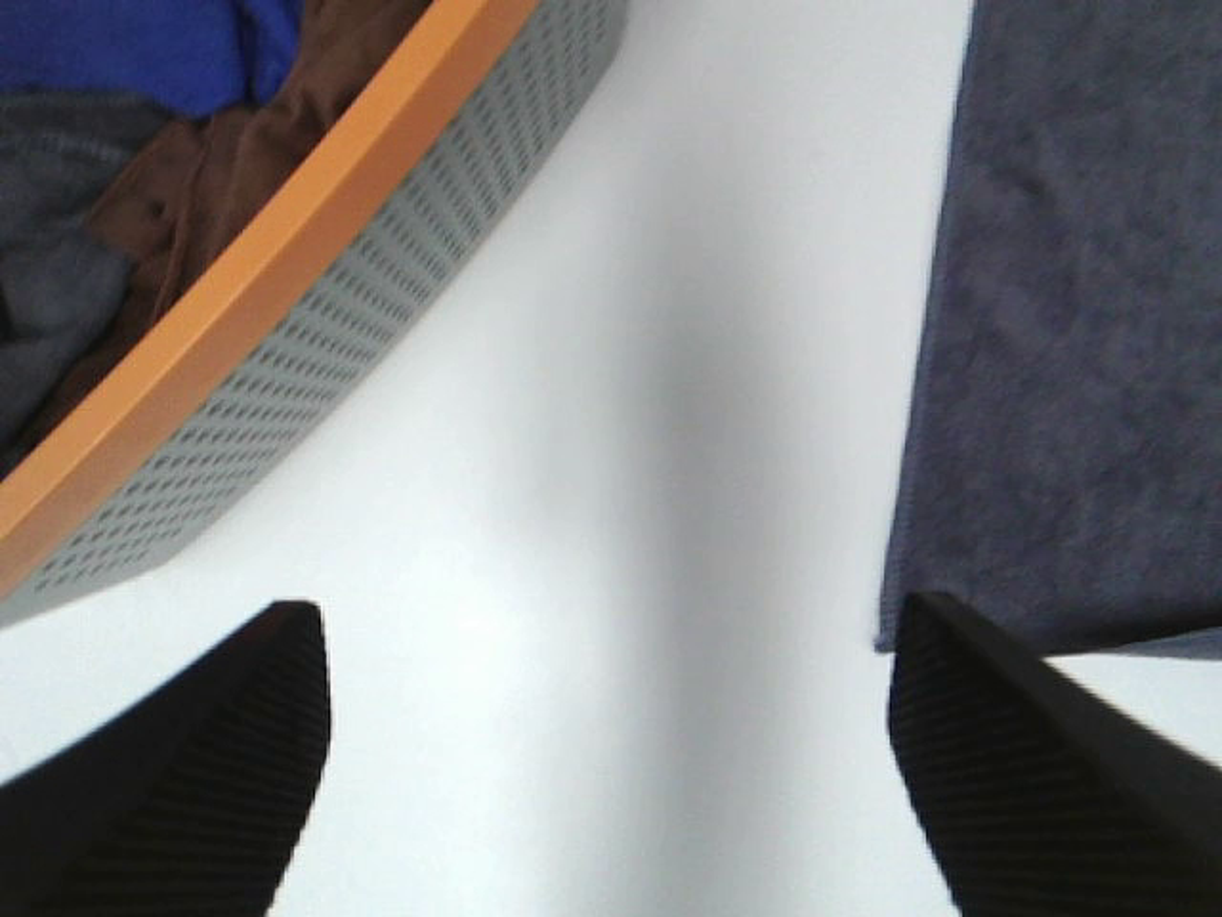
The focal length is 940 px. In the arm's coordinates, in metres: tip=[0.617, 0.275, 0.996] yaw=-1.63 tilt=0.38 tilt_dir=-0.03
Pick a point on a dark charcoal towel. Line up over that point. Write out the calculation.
Dark charcoal towel: pixel (1062, 507)
Spot straight below the gripper: (600, 501)
Offset right in the image ≈ 0.189 m
Offset up in the image ≈ 0.001 m
Image right, in the arm's axes = (cos(yaw), sin(yaw)) = (cos(-1.63), sin(-1.63)) = (-0.059, -0.998)
Image up, in the arm's axes = (-sin(yaw), cos(yaw)) = (0.998, -0.059)
Move = offset right · image right + offset up · image up = 0.189 · (-0.059, -0.998) + 0.001 · (0.998, -0.059) = (-0.010, -0.189) m
Target = tip + move = (0.617, 0.275) + (-0.010, -0.189) = (0.607, 0.086) m
Length of the move = √((-0.010)² + (-0.189)²) = 0.189 m
Lined up before the move (within 0.02 m)? 0.189 ≥ 0.02, so no
